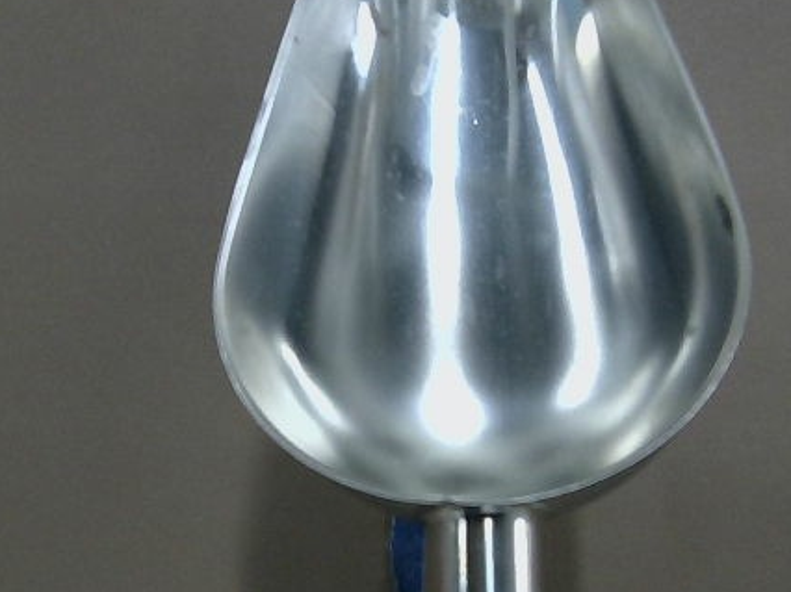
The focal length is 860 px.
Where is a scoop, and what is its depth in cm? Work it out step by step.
Pixel: (481, 288)
Edges: (216, 285), (675, 432)
Size in the image = sqrt((675 - 216)^2 + (432 - 285)^2) = 482 px
Real size: about 9.8 cm
Depth = focal length * real size / size in the image = 860 * 9.8 / 482 = 17.5 cm
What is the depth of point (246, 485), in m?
0.255
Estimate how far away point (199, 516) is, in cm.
25.5
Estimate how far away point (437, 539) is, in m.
0.158
